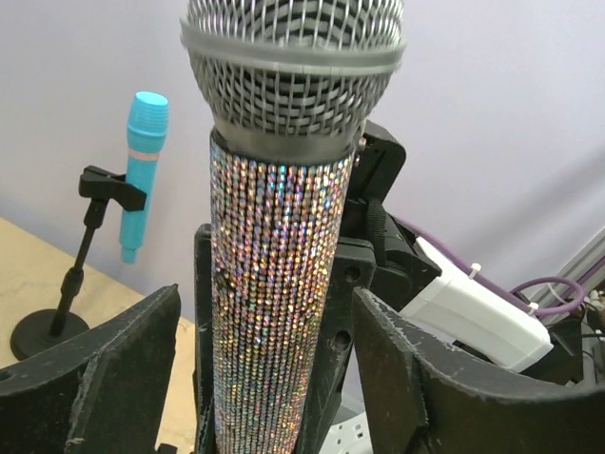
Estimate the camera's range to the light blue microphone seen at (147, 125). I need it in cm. 45.2 cm
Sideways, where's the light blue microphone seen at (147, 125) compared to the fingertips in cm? 14.5 cm to the left
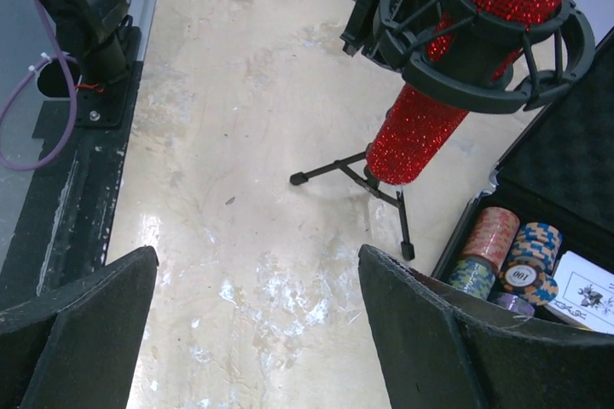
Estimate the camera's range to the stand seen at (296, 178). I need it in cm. 46.3 cm
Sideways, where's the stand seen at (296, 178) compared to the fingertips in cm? 4.9 cm to the right
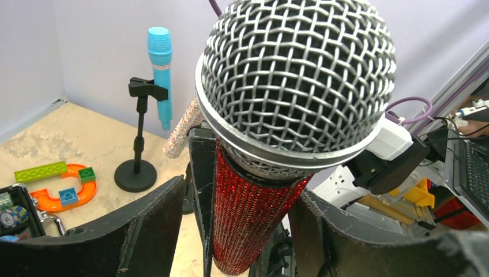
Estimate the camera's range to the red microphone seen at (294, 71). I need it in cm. 5.6 cm
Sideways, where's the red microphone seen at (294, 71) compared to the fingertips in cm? 1.8 cm to the right
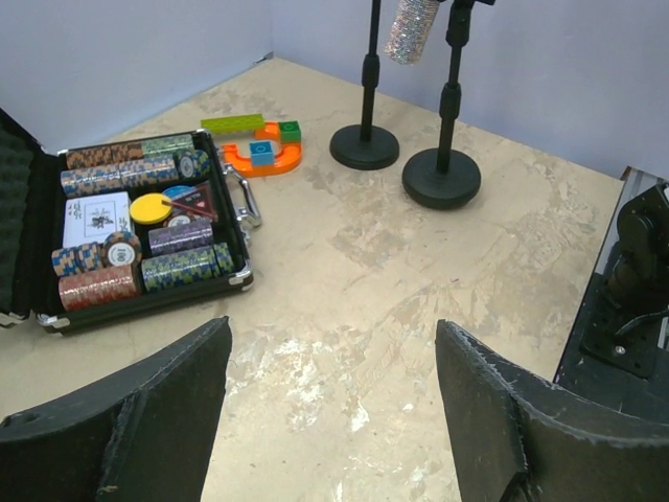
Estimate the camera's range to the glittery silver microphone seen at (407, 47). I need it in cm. 48.0 cm
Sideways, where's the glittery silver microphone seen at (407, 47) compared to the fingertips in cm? 6.3 cm to the right
